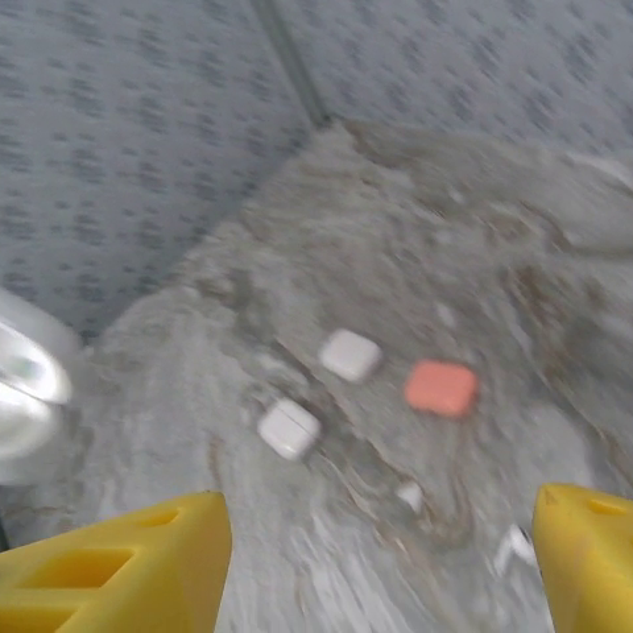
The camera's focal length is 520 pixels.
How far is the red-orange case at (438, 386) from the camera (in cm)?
46.0
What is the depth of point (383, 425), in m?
0.452
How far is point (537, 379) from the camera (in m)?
0.424
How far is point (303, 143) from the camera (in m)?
0.920
